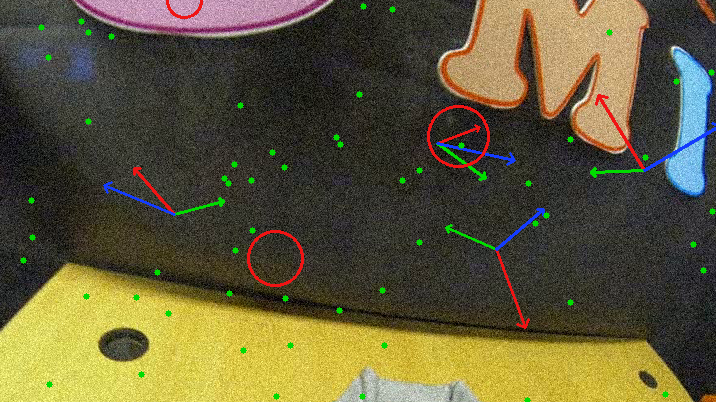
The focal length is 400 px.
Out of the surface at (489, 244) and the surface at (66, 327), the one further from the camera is the surface at (489, 244).
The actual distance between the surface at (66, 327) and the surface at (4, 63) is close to 11.9 in.
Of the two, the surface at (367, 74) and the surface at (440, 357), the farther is the surface at (440, 357).
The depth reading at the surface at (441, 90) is 13.3 in.
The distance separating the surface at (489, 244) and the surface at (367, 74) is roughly 9.9 in.
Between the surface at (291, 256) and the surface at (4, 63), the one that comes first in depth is the surface at (4, 63).
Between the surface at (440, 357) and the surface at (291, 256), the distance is 9.0 in.
